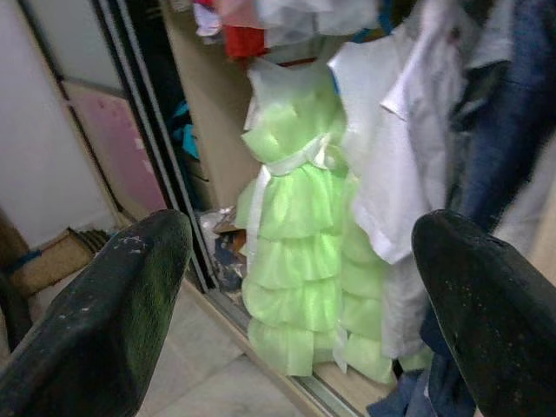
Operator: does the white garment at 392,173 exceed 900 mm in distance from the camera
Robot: no
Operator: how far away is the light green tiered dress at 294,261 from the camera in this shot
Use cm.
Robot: approximately 67.2 cm
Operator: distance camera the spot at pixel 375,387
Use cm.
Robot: approximately 76.1 cm
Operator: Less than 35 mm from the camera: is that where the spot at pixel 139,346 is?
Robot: no
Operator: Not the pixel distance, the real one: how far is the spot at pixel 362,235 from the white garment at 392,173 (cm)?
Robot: approximately 13.5 cm
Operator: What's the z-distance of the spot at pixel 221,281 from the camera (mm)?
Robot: approximately 1002 mm
